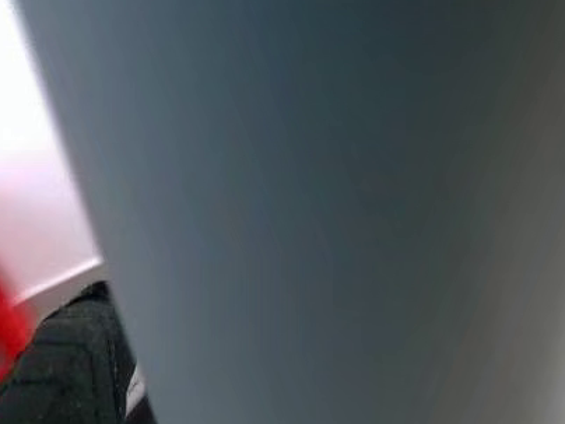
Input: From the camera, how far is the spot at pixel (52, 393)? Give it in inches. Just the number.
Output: 2.5
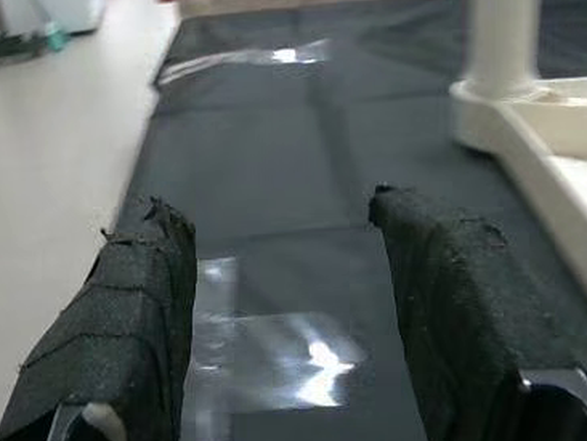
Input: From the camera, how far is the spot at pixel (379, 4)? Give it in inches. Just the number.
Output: 32.7
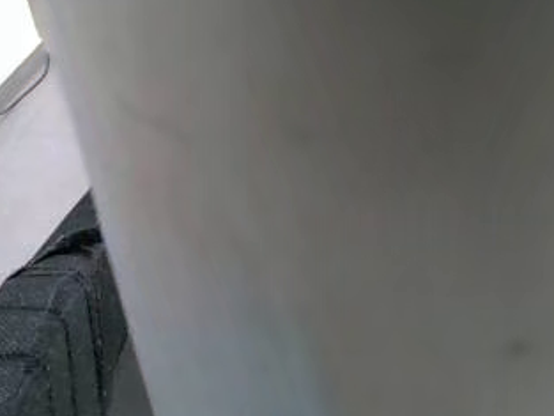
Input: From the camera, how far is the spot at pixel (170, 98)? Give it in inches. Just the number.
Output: 2.0
